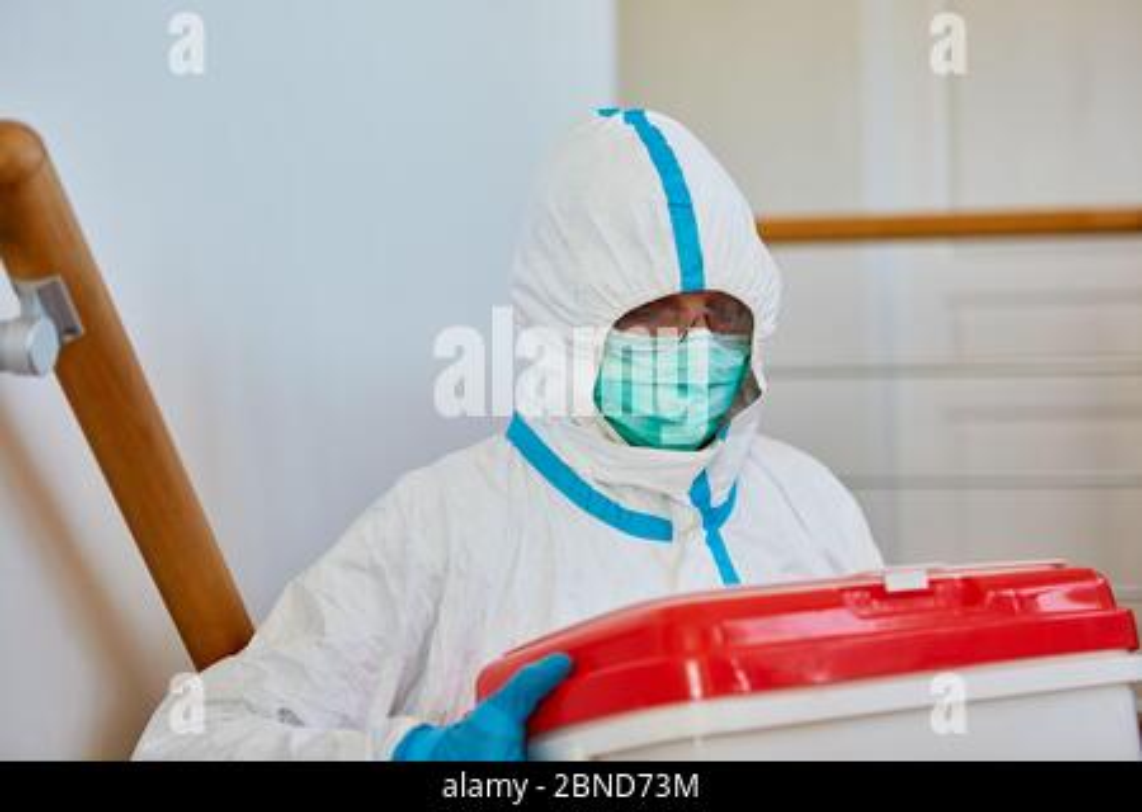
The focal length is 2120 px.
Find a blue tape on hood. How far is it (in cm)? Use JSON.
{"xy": [673, 196], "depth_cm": 173.1}
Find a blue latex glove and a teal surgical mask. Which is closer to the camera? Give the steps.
Blue latex glove: pixel (491, 721), depth ≈ 137.5 cm
Teal surgical mask: pixel (671, 386), depth ≈ 171.0 cm
Compare the depths: 137.5 < 171.0
Closer: blue latex glove
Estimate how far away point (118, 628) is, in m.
1.615
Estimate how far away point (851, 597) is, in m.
1.352
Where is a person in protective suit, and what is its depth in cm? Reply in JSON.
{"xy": [557, 480], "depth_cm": 174.8}
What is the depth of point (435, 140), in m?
2.191
